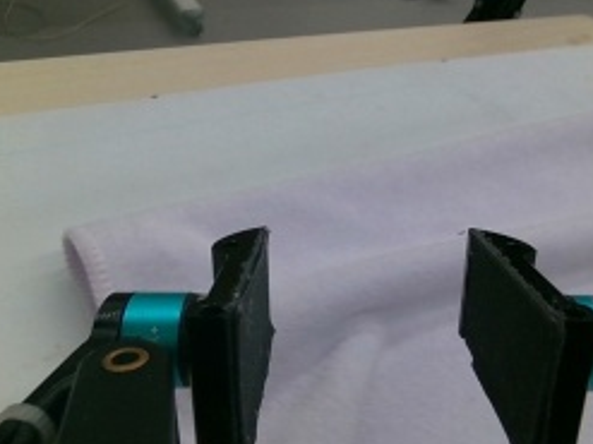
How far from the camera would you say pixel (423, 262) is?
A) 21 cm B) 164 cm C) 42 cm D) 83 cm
A) 21 cm
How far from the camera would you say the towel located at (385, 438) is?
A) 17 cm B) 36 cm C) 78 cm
A) 17 cm
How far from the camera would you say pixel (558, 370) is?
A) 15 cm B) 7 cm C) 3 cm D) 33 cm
B) 7 cm
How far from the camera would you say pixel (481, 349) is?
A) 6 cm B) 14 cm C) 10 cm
C) 10 cm
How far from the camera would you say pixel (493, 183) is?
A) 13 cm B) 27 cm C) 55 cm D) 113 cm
B) 27 cm
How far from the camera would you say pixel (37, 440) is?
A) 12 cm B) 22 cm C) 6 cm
C) 6 cm
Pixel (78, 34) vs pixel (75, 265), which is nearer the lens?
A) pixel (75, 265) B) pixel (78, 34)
A) pixel (75, 265)
